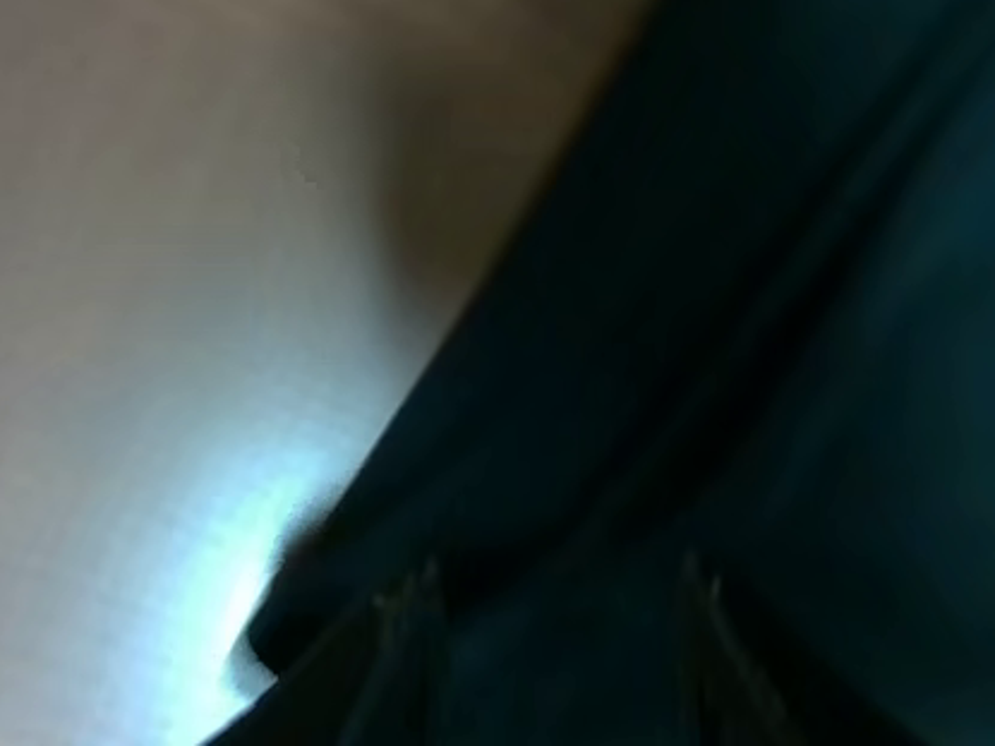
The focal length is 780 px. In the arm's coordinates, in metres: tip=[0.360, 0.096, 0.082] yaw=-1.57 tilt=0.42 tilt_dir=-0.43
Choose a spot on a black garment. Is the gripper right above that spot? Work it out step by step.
Black garment: at (883, 349)
Spot straight below the gripper: (486, 427)
Gap right in the picture ≈ 0.098 m
Gap up in the picture ≈ 0.019 m
Picture right, in the arm's axes = (cos(yaw), sin(yaw)) = (cos(-1.57), sin(-1.57)) = (0.001, -1.000)
Picture up, in the arm's axes = (-sin(yaw), cos(yaw)) = (1.000, 0.001)
Move = gap right × picture right + gap up × picture up = 0.098 × (0.001, -1.000) + 0.019 × (1.000, 0.001) = (0.019, -0.098) m
New position = tip + move = (0.360, 0.096) + (0.019, -0.098) = (0.379, -0.002) m
Length of the move = √(0.019² + (-0.098)²) = 0.100 m
Lined up (within 0.02 m)? 0.100 ≥ 0.02, so no
